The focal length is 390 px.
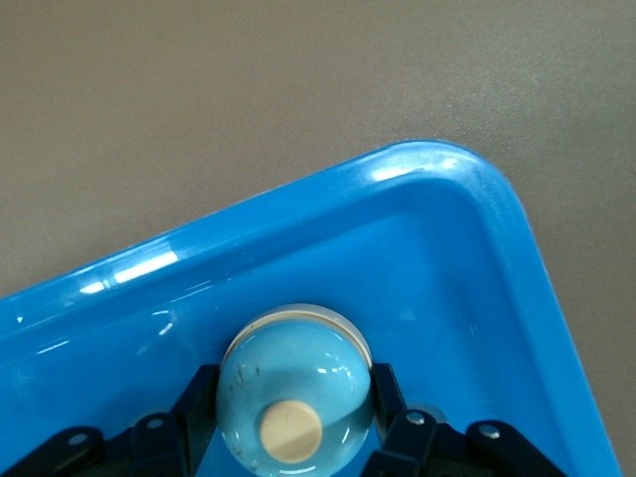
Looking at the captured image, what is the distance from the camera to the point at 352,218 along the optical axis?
147 millimetres

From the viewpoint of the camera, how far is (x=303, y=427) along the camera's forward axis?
0.122 meters

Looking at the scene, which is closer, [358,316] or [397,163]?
[397,163]

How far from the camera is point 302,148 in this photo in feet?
0.536

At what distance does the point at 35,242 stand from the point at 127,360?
6.7 centimetres

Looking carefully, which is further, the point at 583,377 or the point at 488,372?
the point at 488,372

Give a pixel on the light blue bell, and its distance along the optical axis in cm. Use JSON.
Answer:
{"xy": [295, 372], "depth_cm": 12.7}

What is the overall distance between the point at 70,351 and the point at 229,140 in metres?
0.116

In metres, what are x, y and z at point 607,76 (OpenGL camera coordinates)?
(0.118, 0.068, -0.157)

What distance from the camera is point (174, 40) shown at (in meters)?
0.164

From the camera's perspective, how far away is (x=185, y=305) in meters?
0.165

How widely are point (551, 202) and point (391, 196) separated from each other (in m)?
0.075

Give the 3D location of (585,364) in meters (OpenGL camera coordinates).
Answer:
(0.113, -0.053, -0.162)

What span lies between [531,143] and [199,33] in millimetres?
148

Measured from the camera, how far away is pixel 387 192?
0.430ft

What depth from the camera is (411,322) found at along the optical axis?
0.529ft

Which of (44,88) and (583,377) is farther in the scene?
(44,88)

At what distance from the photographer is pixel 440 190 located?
0.435ft
